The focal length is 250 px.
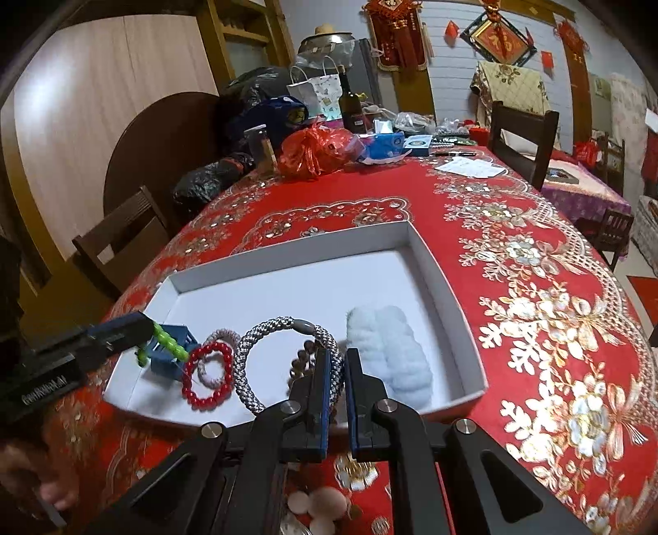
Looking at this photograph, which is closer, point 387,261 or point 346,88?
point 387,261

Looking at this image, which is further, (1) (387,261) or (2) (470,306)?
(1) (387,261)

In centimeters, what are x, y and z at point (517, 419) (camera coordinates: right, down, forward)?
(12.6, 8.6, 12.1)

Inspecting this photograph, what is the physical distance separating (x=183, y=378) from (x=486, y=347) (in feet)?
0.875

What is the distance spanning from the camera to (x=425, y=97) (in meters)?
1.831

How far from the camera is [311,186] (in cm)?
55.1

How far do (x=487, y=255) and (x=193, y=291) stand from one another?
0.385 m

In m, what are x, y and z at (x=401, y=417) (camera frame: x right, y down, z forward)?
(0.023, 0.040, 0.072)

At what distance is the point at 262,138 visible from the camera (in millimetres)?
658

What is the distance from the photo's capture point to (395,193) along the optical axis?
417mm

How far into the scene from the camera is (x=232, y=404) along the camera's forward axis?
183 millimetres

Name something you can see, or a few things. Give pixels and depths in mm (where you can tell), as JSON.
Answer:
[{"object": "dark bottle", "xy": [352, 103], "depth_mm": 692}, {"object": "pale braided band", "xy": [227, 335]}, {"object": "red bead bracelet", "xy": [206, 370]}, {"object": "red plastic bag", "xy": [317, 150], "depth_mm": 578}, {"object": "grey braided rope bracelet", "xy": [247, 350]}, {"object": "fluffy light-blue scrunchie", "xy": [391, 350], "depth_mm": 148}]

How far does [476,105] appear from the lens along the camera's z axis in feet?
5.653

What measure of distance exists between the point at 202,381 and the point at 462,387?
21.5 centimetres

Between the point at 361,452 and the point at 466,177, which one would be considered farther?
the point at 466,177

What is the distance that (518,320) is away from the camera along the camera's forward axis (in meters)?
0.177

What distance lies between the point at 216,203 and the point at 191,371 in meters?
0.610

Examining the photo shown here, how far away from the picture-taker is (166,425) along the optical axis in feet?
0.537
